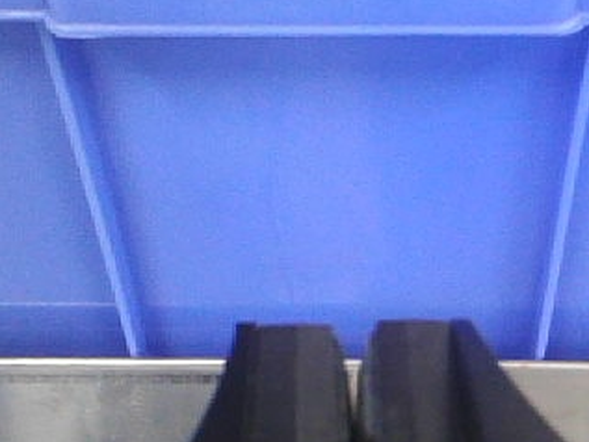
need distance the surface at (255, 403) to the surface at (88, 212)
0.200 meters

farther from camera: the surface at (513, 242) or the surface at (255, 403)?
the surface at (513, 242)

Determine whether the surface at (279, 155) is located at a distance greater than 0.1 meters from the camera.
yes

Need depth of the surface at (88, 212) from the camera.
0.289 meters

In this image, is the surface at (498, 418) over 0.22 meters away from the camera?
no

